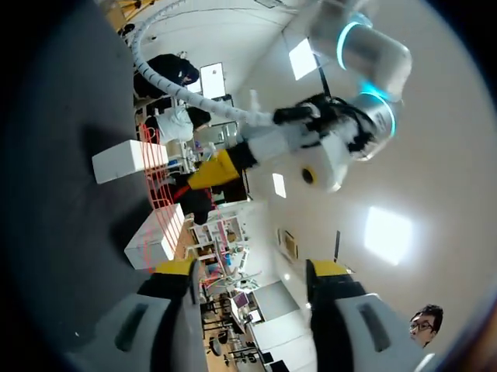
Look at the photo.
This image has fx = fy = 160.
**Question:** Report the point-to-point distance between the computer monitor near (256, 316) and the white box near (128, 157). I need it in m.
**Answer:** Around 5.992 meters.

